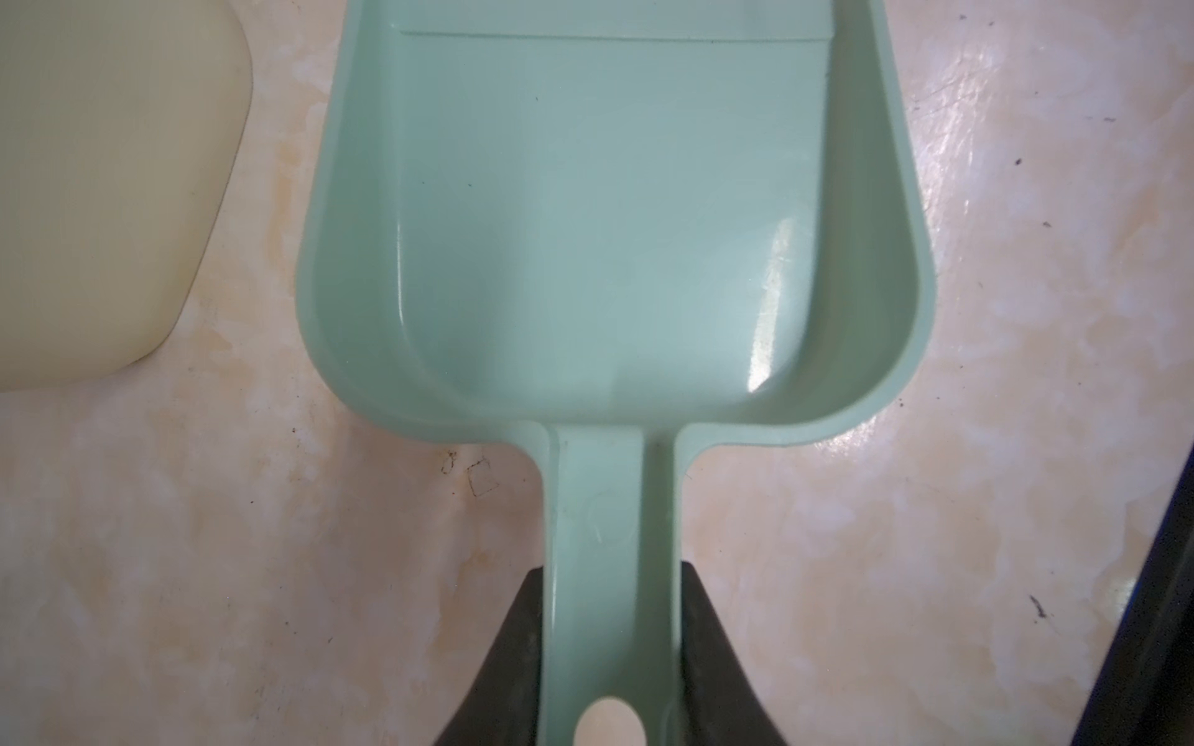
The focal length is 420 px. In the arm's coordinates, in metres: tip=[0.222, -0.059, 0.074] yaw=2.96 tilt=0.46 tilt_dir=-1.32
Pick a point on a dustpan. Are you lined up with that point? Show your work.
Dustpan: pixel (607, 214)
Where the gripper would land: (598, 598)
Error right in the picture ≈ -0.004 m
Error up in the picture ≈ 0.089 m
Picture right, in the arm's axes = (cos(yaw), sin(yaw)) = (cos(2.96), sin(2.96)) = (-0.984, 0.181)
Picture up, in the arm's axes = (-sin(yaw), cos(yaw)) = (-0.181, -0.984)
Move = error right · picture right + error up · picture up = -0.004 · (-0.984, 0.181) + 0.089 · (-0.181, -0.984) = (-0.012, -0.088) m
Target = tip + move = (0.222, -0.059) + (-0.012, -0.088) = (0.210, -0.147) m
Length of the move = √((-0.012)² + (-0.088)²) = 0.089 m
Lined up (within 0.02 m)? 0.089 ≥ 0.02, so no
